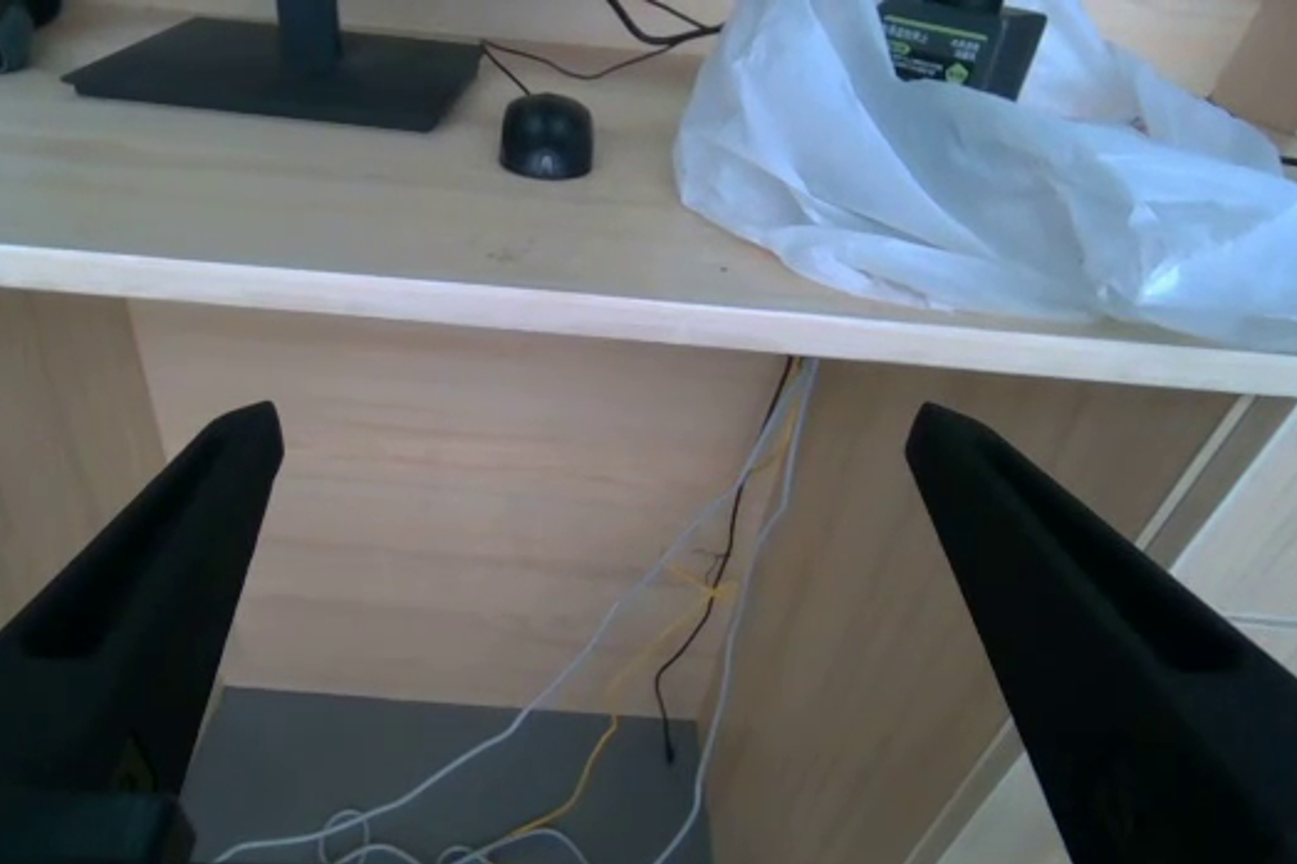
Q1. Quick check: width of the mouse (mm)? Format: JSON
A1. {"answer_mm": 45}

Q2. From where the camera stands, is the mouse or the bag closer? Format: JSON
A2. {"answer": "bag"}

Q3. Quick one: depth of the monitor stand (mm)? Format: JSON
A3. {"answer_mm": 499}

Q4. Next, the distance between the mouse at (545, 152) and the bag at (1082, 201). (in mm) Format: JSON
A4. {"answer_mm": 240}

